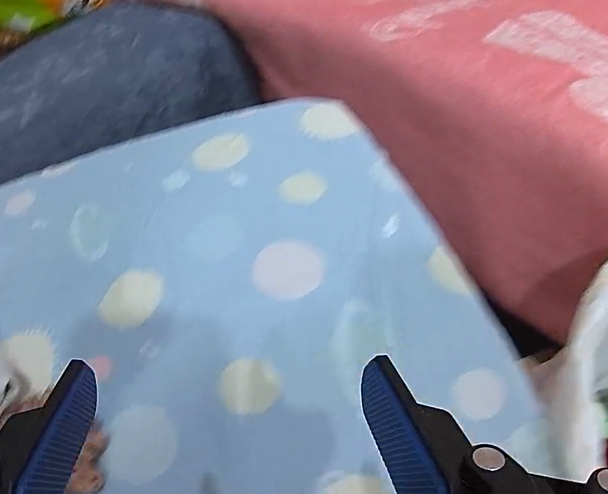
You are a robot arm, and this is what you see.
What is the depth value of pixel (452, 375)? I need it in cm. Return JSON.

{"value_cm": 24}

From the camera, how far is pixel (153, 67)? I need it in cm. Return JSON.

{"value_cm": 61}

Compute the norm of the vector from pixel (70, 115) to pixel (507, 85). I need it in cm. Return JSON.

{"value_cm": 54}

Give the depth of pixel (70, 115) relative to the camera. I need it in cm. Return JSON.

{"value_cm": 56}

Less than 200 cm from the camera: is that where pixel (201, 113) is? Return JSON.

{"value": true}

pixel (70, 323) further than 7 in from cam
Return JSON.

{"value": true}

